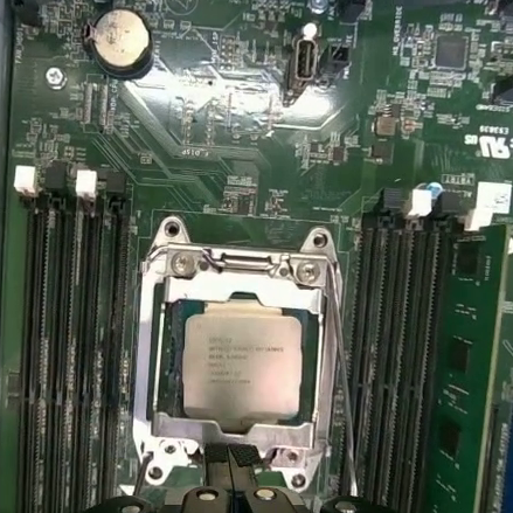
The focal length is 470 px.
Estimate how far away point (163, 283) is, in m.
0.174
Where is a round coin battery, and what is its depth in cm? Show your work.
Pixel: (119, 41)
Edge pixels: (97, 62), (148, 25)
Apparent size = √((148 - 97)² + (62 - 25)²) = 63 px
True size ≈ 2.3 cm
Depth = focal length × true size / apparent size = 470 × 2.3 / 63 = 17.2 cm
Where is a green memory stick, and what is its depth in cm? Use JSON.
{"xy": [464, 387], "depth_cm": 16.1}
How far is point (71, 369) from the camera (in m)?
0.177
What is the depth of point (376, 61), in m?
0.174
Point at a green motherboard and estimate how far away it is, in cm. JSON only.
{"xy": [224, 127], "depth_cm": 17.5}
